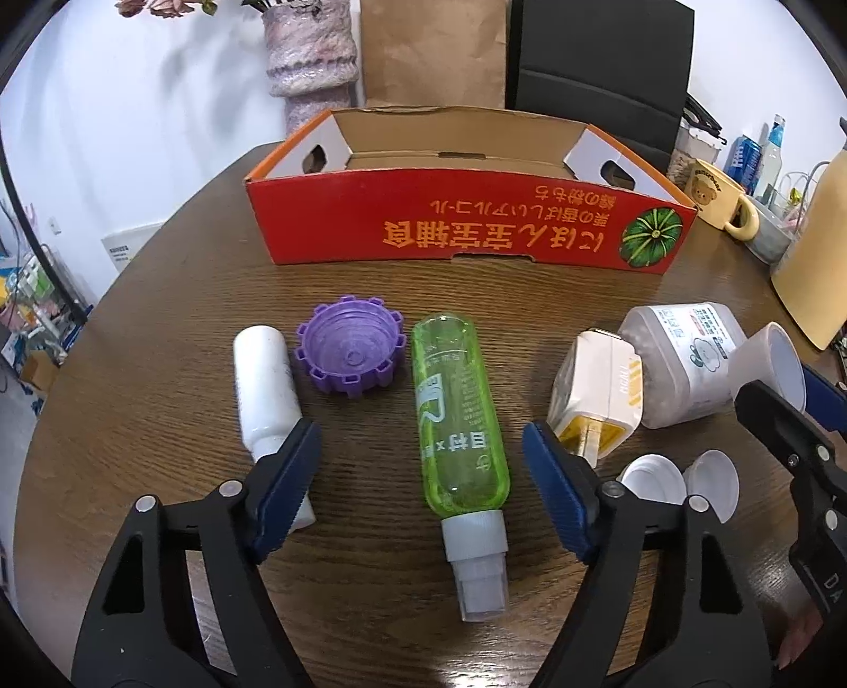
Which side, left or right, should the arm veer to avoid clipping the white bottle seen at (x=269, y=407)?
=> right
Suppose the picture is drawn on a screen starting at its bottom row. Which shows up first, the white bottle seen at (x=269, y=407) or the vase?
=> the white bottle
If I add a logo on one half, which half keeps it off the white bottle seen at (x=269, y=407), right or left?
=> right
